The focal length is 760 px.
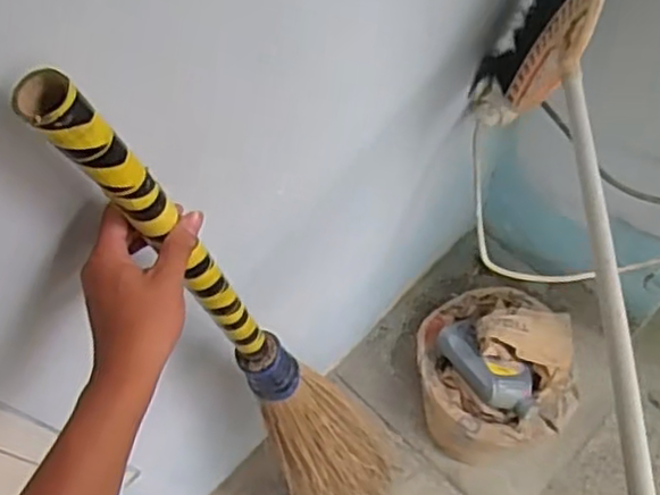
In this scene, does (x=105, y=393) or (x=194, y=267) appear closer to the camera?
(x=105, y=393)

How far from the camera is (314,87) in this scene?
2.693 ft

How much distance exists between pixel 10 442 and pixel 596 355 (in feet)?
3.995

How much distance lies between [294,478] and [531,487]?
1.776ft

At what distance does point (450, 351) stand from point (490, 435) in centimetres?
17.1

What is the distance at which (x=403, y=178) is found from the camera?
1.130 m

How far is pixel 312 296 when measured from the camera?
115.1cm

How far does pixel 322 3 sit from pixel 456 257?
3.219ft

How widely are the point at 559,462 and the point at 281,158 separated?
1007 millimetres

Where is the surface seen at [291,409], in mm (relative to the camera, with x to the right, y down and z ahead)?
(-52, 217, 1015)

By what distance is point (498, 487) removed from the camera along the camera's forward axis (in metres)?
1.483

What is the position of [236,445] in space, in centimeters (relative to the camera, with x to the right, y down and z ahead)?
(-17.2, 36.7, 139.9)

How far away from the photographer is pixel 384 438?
5.017ft

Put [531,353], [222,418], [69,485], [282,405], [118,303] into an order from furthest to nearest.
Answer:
[531,353]
[222,418]
[282,405]
[118,303]
[69,485]

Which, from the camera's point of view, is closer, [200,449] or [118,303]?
[118,303]

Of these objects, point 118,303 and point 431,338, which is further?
point 431,338

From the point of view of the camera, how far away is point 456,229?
5.242 feet

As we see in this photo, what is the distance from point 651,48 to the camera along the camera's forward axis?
959 millimetres

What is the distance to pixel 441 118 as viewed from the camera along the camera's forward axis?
1093mm

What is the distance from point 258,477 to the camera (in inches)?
60.21

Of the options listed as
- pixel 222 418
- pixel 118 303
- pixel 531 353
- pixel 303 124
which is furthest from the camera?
pixel 531 353

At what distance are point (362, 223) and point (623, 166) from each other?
1.220 ft

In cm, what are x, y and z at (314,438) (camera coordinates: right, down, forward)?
(-2.3, 27.8, 109.8)
